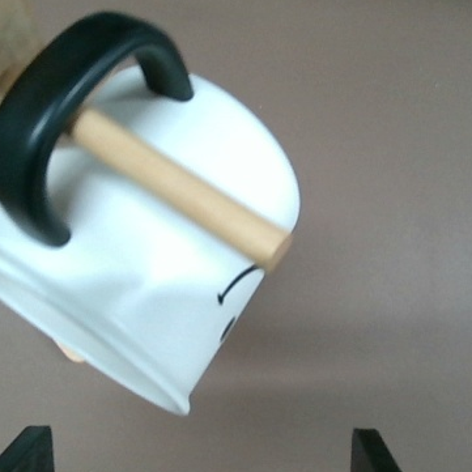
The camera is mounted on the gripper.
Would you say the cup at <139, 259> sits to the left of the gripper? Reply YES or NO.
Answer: YES.
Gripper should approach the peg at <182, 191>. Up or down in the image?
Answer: Up.
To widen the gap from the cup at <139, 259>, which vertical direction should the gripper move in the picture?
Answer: Down.
